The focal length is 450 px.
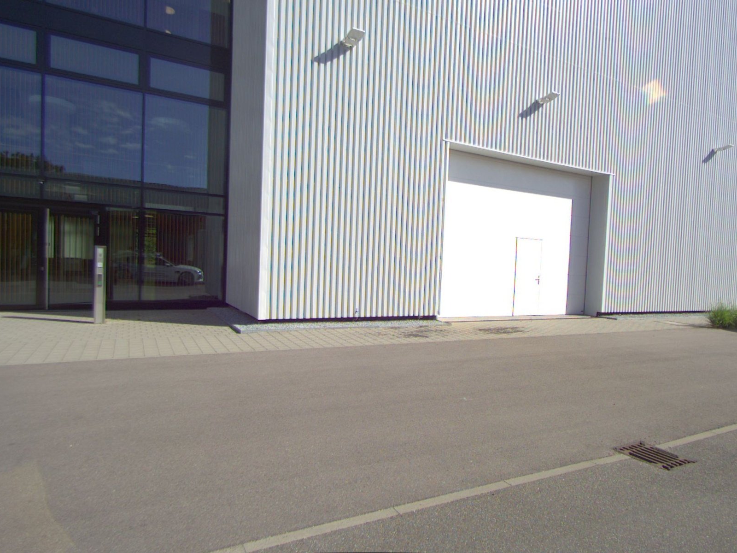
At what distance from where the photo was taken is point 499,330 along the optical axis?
33.4 feet

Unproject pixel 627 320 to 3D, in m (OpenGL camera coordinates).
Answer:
(7.43, -1.22, -12.95)

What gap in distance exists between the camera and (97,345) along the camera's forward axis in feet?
22.6

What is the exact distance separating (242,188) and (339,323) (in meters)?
3.90

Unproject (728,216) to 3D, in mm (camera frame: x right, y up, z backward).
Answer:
(14418, 2285, -18014)

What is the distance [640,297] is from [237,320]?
13576mm

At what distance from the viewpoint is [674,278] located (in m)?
16.5

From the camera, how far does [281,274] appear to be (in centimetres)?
960

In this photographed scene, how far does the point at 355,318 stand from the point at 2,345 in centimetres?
628

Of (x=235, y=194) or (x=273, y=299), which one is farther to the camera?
(x=235, y=194)

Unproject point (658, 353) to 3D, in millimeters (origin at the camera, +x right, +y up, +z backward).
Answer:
(5583, -1419, -8669)

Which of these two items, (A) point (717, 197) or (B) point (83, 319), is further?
(A) point (717, 197)

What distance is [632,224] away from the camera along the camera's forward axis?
15122 millimetres

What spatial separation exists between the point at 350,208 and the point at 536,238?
672 cm

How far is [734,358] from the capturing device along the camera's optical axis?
8518 millimetres

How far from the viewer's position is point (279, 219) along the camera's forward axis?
31.1ft

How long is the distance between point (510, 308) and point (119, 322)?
33.7ft

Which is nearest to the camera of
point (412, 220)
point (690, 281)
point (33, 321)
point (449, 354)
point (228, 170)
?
point (449, 354)

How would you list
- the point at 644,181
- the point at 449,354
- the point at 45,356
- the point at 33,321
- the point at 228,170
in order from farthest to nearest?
1. the point at 644,181
2. the point at 228,170
3. the point at 33,321
4. the point at 449,354
5. the point at 45,356

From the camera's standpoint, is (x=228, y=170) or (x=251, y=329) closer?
(x=251, y=329)

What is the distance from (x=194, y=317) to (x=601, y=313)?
39.7ft

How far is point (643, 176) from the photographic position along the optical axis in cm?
1529

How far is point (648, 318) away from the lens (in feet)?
45.4
